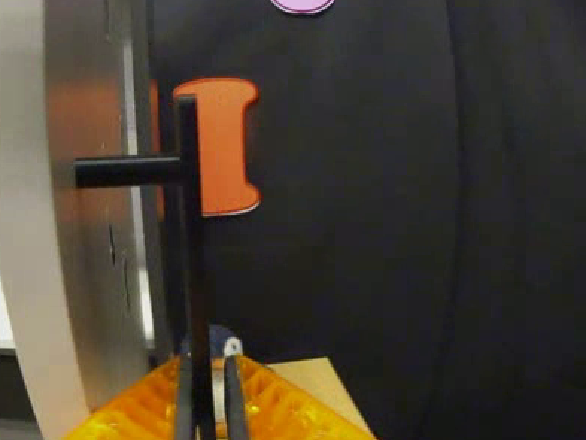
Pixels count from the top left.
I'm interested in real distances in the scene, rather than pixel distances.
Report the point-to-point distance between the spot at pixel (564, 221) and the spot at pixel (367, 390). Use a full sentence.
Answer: The spot at pixel (367, 390) lies at a distance from the spot at pixel (564, 221) of about 66.9 cm.
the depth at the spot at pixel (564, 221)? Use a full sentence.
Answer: The photo places the spot at pixel (564, 221) at a depth of 91.7 cm.
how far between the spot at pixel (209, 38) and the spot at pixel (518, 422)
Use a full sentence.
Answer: The spot at pixel (209, 38) and the spot at pixel (518, 422) sit about 126.7 cm from each other.
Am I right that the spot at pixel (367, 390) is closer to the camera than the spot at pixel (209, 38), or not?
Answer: No.
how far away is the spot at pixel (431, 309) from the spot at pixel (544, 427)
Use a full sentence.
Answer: The Euclidean distance from the spot at pixel (544, 427) to the spot at pixel (431, 309) measures 47.3 cm.
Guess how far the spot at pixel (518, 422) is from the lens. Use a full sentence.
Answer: From where the picture was taken, the spot at pixel (518, 422) is about 102.0 cm away.
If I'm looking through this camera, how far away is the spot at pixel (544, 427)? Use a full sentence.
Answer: The estimated depth of the spot at pixel (544, 427) from the camera is 94.9 cm.
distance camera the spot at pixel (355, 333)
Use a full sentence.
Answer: Seen from the camera, the spot at pixel (355, 333) lies at a depth of 115.4 cm.
